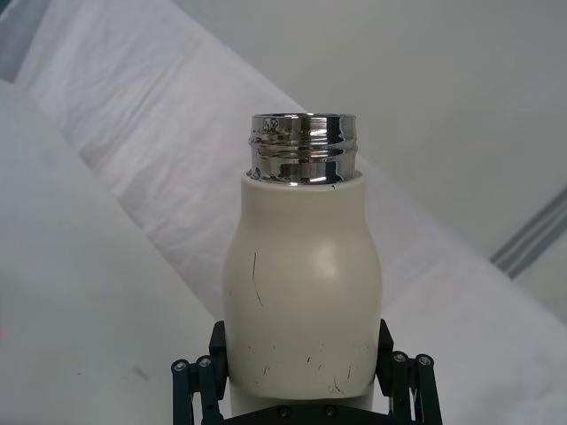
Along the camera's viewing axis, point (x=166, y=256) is twenty-four inches out.
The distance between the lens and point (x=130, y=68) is twenty-five inches.
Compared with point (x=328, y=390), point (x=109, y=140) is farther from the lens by twenty inches.
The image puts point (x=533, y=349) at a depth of sixteen inches.
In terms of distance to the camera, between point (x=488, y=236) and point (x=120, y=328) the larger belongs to point (x=488, y=236).
